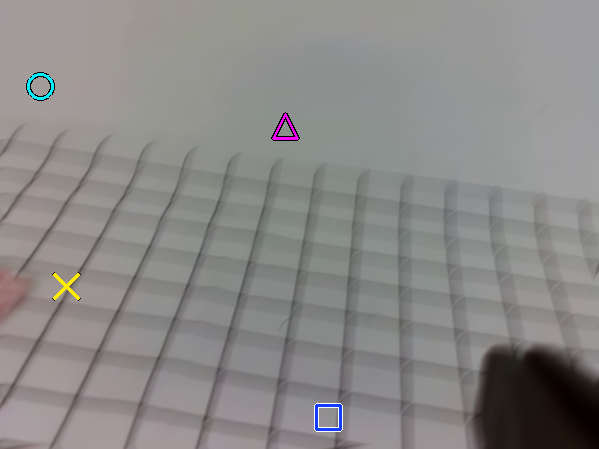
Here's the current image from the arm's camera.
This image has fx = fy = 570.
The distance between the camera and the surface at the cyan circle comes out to 0.60 m.
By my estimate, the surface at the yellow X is 0.46 m from the camera.
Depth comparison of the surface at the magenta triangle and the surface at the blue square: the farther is the surface at the magenta triangle.
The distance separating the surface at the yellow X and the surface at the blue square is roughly 0.23 m.
